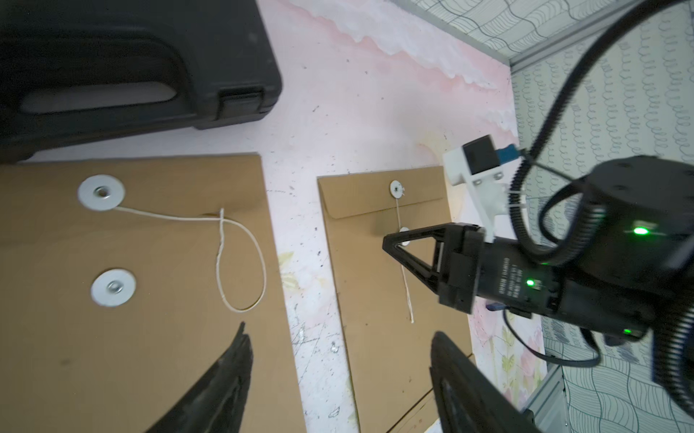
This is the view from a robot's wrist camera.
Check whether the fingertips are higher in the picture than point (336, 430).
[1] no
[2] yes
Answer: 2
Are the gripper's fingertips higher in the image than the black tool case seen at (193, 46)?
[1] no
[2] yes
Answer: 1
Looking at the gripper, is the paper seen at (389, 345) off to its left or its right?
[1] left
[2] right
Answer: 2
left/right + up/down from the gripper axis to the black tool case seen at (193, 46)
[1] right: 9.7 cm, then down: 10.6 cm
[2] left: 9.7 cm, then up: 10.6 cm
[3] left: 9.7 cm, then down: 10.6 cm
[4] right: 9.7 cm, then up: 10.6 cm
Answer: 2
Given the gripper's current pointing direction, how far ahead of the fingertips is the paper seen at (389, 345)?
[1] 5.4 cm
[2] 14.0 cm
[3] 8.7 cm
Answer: 2
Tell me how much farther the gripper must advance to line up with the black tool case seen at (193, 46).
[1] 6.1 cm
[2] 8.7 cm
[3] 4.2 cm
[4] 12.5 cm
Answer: 4
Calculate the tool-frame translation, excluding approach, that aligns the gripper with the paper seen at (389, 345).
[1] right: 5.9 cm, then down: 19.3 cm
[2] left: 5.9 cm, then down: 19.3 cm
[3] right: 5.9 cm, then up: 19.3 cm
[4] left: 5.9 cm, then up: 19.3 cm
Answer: 1
